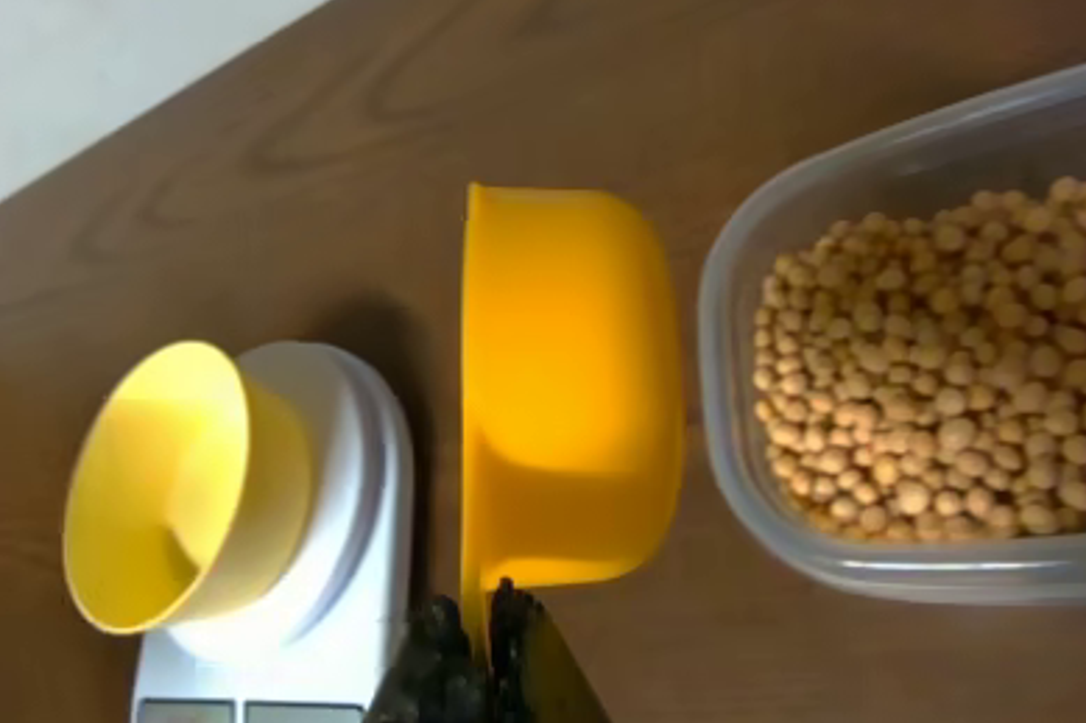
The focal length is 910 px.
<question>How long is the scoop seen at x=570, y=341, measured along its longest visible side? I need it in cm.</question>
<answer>Approximately 4.7 cm.</answer>
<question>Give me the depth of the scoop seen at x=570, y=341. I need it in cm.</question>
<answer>It's roughly 10.2 cm from the lens.</answer>
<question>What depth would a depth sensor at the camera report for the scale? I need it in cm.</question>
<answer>The camera is 37.7 cm from the scale.</answer>
